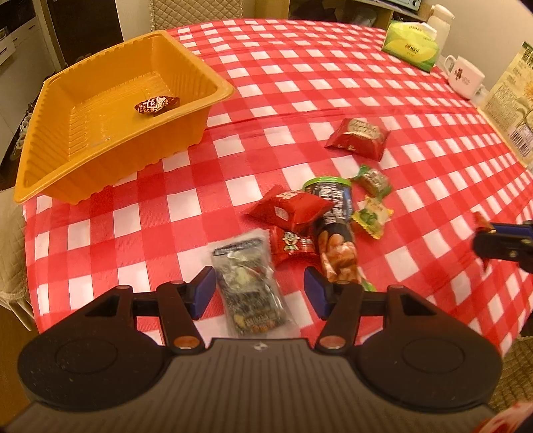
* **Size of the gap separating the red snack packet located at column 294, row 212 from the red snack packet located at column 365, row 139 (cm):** 8 cm
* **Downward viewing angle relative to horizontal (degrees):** 61 degrees
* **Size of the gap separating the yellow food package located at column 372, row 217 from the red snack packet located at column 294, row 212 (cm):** 3 cm
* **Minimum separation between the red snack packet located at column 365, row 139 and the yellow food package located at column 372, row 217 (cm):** 4 cm
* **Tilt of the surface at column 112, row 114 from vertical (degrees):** 89 degrees
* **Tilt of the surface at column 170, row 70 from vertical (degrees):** 15 degrees
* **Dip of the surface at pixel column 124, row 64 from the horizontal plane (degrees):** 75 degrees
